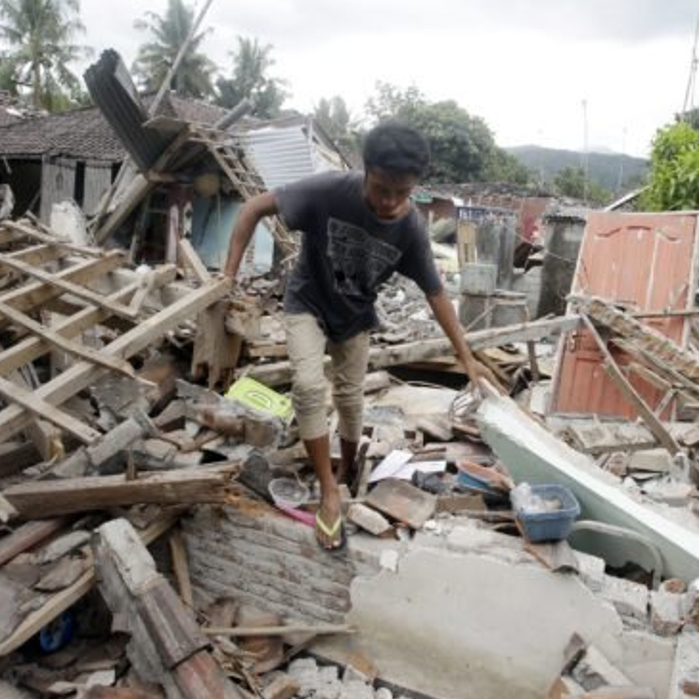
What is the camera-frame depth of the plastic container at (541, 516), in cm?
270.1
